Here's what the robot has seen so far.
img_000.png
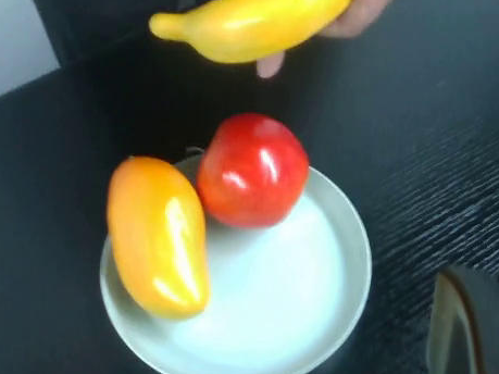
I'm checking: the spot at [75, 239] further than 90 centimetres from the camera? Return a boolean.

false

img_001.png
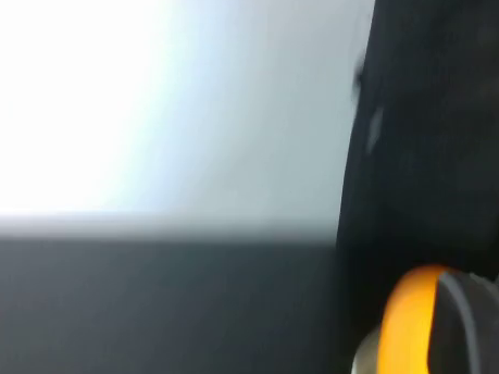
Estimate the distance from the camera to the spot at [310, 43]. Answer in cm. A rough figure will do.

67

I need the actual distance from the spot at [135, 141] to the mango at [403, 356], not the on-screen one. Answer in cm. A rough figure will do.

42

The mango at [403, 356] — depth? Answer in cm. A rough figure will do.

37

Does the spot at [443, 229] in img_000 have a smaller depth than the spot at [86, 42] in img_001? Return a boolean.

true

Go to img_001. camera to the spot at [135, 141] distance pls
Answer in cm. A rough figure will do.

71

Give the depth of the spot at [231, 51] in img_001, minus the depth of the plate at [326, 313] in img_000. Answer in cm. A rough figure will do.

23

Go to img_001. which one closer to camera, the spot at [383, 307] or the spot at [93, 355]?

spot at [93, 355]

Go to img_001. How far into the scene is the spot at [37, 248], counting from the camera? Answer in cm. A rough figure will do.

53

